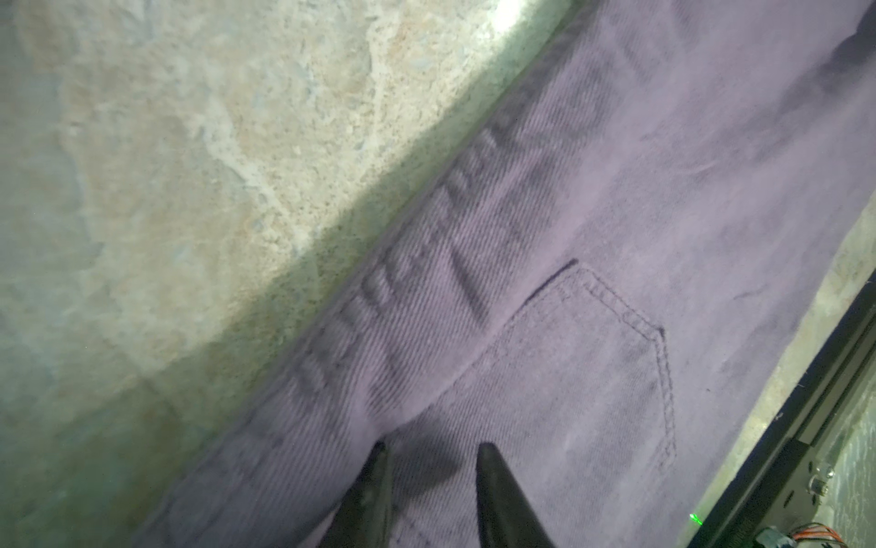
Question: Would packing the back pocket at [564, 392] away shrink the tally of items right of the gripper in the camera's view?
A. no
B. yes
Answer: B

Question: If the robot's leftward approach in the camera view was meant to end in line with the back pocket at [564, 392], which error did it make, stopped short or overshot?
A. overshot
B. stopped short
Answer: A

